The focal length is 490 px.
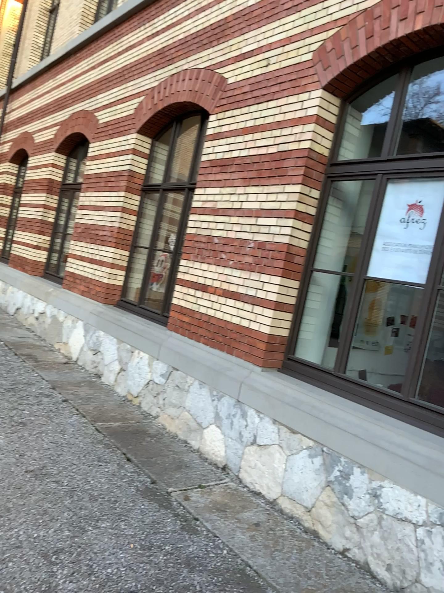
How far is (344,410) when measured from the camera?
3.35m

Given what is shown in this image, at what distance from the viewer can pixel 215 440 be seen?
4.20 meters

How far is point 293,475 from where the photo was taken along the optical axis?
348 cm

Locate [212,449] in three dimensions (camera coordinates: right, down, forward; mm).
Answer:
(-73, 1366, 4203)

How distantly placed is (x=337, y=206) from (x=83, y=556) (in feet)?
10.7

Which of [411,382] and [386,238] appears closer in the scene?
[411,382]

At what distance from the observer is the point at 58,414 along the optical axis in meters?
4.64

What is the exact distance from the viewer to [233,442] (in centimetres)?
404

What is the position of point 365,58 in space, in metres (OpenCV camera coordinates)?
(1.09, -1.76, 3.71)

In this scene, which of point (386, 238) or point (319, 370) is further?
point (319, 370)

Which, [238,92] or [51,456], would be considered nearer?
[51,456]

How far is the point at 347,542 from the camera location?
3088 millimetres

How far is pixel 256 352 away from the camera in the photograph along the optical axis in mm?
4156

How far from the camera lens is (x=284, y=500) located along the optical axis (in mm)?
3539

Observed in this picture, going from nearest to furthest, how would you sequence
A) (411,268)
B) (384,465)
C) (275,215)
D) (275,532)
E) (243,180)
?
(384,465) < (275,532) < (411,268) < (275,215) < (243,180)

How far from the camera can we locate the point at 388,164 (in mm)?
3639

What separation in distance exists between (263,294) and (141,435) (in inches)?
67.7

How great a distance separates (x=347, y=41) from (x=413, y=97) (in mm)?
731

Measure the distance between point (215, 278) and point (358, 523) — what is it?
245 cm

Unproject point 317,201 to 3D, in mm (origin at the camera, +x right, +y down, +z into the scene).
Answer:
(801, -741, 4105)

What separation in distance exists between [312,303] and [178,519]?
7.22ft

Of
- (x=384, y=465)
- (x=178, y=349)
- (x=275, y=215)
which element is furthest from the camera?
(x=178, y=349)

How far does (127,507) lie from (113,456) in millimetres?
818
